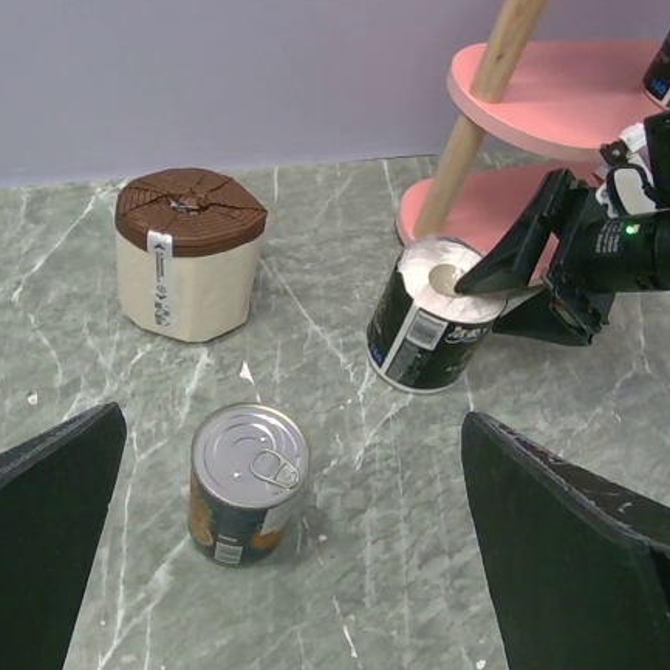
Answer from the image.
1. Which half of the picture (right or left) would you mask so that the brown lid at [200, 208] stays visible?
right
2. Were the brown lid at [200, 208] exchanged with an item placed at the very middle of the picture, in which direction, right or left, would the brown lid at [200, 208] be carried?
right
